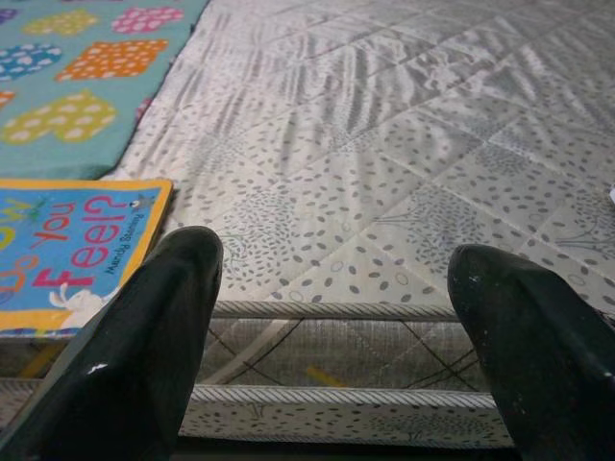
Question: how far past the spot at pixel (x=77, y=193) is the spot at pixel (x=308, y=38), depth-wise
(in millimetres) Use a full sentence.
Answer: Relative to the camera, the spot at pixel (x=308, y=38) is deeper than the spot at pixel (x=77, y=193) by 259 millimeters.

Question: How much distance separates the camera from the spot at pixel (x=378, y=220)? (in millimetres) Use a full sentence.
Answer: The camera is separated from the spot at pixel (x=378, y=220) by 342 millimeters.

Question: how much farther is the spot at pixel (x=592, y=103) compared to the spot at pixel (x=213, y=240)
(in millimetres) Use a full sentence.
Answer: The depth of the spot at pixel (x=592, y=103) minus the depth of the spot at pixel (x=213, y=240) comes out to 372 millimeters.

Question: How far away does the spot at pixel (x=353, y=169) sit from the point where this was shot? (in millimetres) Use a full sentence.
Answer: From the viewpoint of this photo, the spot at pixel (x=353, y=169) is 391 millimeters away.

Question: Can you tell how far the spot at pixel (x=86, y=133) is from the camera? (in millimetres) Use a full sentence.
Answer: From the lens, the spot at pixel (x=86, y=133) is about 446 millimeters away.

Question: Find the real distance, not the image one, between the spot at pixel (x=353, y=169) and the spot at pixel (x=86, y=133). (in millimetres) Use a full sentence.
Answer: The spot at pixel (x=353, y=169) and the spot at pixel (x=86, y=133) are 310 millimeters apart.

